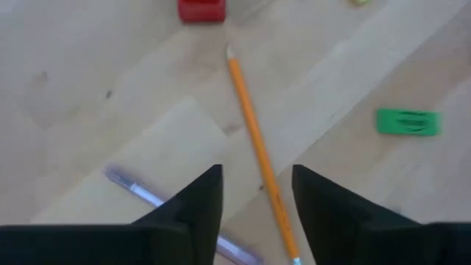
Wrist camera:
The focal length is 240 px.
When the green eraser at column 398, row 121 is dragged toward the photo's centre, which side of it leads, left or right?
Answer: left
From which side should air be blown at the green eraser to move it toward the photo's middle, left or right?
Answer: right
